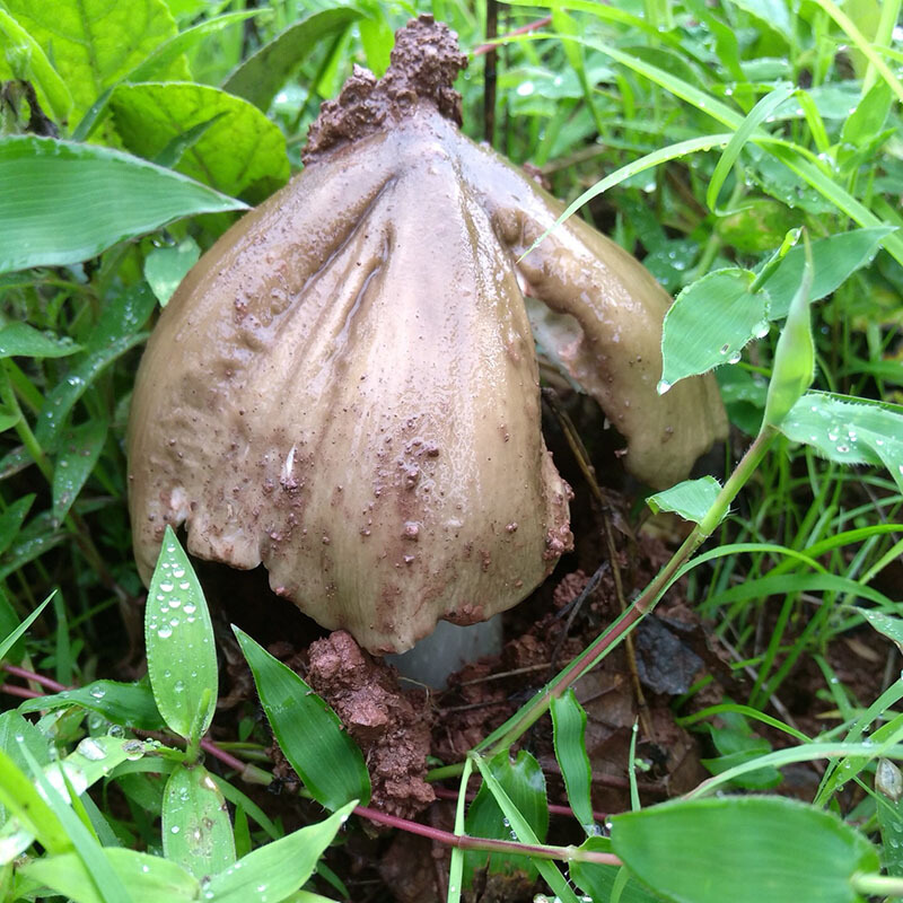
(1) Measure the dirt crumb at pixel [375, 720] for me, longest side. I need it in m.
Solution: 0.036
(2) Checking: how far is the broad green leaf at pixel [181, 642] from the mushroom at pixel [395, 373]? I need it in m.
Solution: 0.060
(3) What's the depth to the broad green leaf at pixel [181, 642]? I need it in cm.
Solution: 23.2
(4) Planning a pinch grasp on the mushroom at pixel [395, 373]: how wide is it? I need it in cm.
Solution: 9.5
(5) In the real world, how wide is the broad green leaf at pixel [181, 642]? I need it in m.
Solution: 0.011
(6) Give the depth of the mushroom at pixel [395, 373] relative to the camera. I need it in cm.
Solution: 23.8
